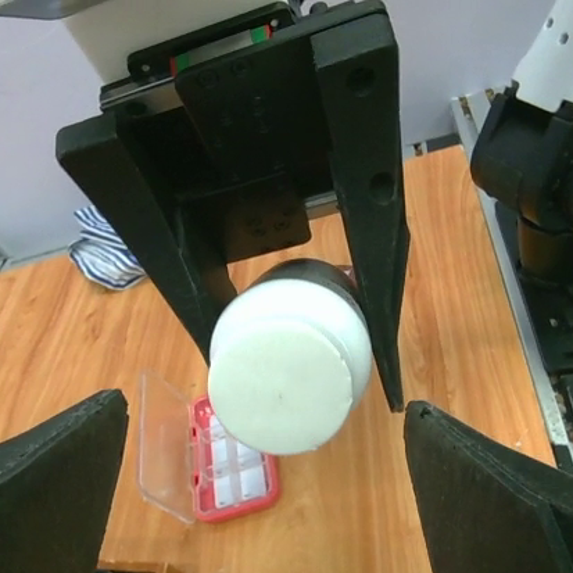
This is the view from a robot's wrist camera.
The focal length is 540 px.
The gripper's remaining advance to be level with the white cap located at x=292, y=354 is 0.3 inches.
